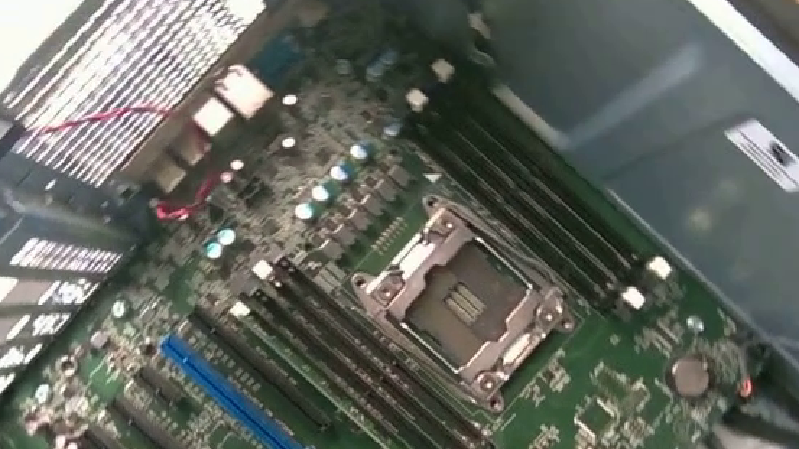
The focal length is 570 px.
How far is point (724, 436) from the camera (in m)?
0.314
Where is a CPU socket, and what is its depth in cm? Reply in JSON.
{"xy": [478, 311], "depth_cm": 29.6}
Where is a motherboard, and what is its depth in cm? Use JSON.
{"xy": [399, 296], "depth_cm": 28.7}
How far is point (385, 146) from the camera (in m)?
0.297
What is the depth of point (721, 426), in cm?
31.3
